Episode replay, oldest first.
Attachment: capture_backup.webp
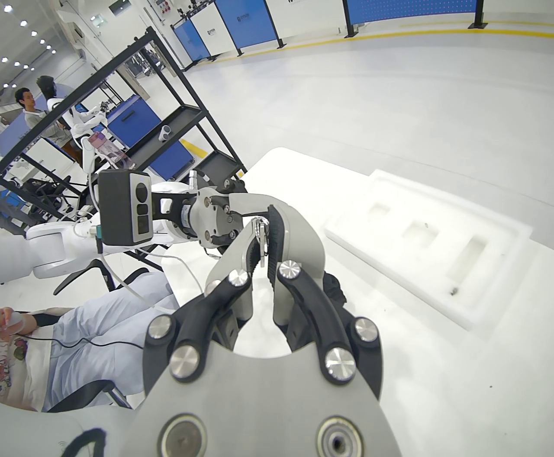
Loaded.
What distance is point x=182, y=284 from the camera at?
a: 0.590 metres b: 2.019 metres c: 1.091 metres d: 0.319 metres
a
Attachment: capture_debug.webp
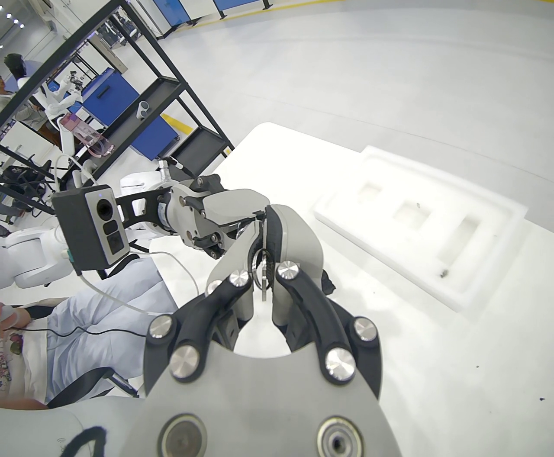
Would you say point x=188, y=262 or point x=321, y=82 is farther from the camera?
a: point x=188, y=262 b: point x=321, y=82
b
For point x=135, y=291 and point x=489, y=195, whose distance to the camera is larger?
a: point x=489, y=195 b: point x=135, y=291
b
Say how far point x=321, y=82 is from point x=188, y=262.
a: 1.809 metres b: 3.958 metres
a
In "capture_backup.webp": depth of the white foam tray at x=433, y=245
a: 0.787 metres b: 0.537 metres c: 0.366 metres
c
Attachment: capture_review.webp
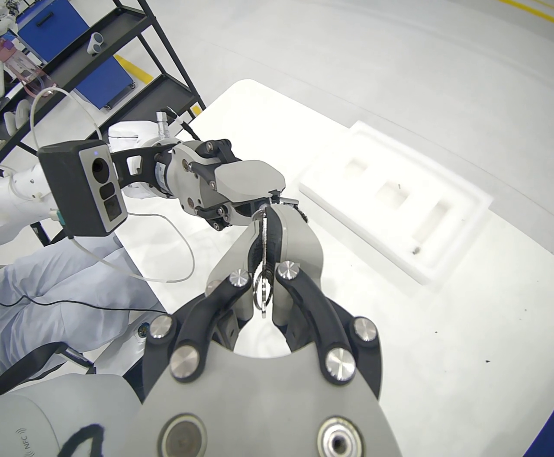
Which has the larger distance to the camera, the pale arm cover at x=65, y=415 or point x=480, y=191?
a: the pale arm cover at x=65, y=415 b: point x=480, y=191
b
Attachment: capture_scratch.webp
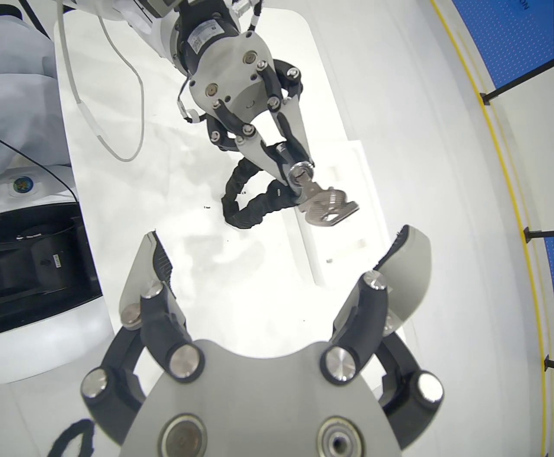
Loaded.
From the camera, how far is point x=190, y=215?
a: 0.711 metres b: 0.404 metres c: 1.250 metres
b
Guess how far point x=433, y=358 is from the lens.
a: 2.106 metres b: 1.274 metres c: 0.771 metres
b
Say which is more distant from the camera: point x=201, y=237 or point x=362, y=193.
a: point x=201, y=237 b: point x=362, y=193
b
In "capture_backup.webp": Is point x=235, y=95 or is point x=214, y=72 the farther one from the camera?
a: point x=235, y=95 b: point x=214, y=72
b
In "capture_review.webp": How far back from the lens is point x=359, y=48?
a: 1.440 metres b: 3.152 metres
a
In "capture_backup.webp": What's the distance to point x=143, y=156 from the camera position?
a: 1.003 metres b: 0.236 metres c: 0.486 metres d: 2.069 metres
a
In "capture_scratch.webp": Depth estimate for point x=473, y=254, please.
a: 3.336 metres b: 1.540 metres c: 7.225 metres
b
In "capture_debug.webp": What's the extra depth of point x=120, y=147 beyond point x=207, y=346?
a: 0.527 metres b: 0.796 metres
b
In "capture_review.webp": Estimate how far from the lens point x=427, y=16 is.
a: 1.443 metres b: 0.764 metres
a
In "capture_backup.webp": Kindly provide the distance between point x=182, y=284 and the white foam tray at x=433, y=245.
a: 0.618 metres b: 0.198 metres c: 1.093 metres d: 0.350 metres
a
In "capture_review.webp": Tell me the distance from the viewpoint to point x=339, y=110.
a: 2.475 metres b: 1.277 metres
b
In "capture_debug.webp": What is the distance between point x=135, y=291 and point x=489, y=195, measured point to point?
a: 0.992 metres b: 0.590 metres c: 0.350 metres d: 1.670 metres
a
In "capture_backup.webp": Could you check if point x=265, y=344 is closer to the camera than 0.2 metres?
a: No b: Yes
a
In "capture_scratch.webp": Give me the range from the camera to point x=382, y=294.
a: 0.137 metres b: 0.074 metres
b
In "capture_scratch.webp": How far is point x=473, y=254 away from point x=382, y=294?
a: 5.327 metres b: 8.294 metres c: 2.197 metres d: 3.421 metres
c
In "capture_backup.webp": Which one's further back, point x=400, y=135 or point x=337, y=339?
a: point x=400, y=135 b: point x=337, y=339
a
